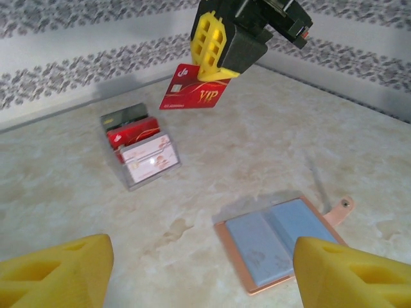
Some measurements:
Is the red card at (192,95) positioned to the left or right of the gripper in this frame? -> left
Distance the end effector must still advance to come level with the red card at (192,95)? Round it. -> approximately 0.20 m
